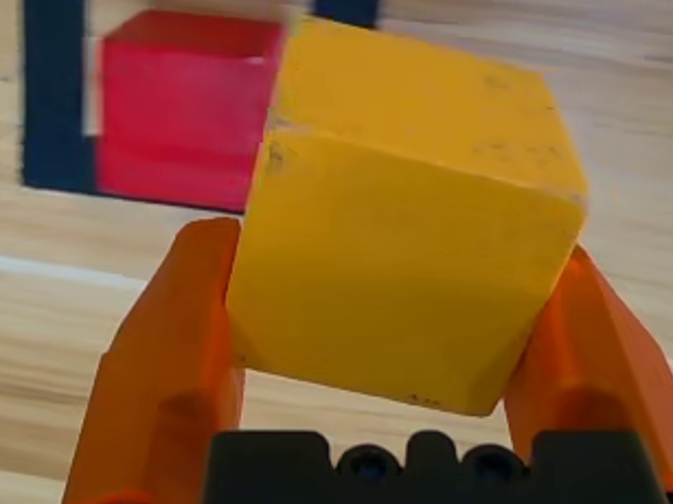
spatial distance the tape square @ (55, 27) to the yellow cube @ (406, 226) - 6.6 in
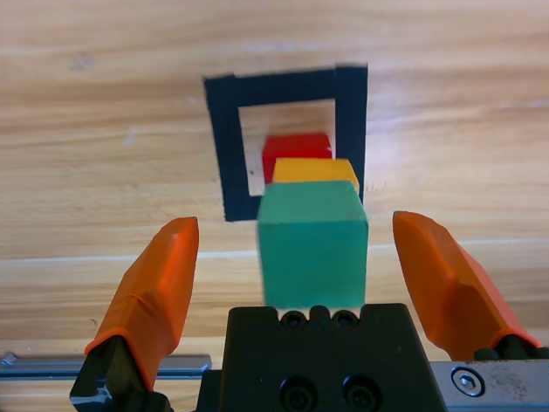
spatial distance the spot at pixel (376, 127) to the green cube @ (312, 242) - 5.5 in
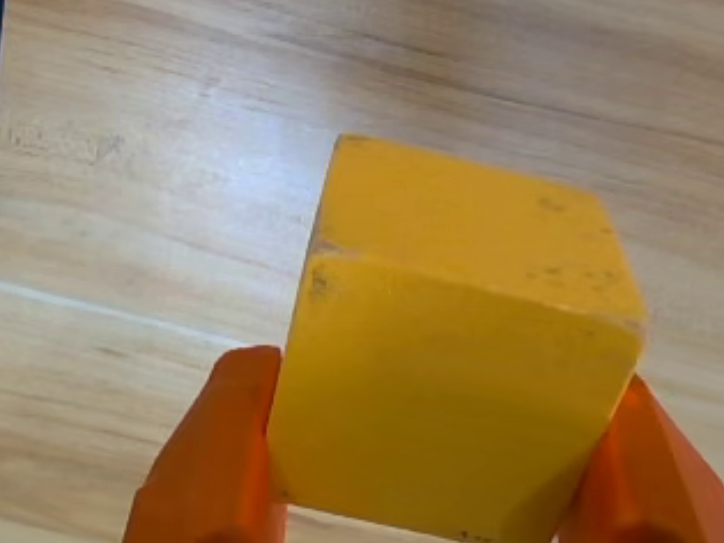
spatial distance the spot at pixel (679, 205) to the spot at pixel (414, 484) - 7.2 in
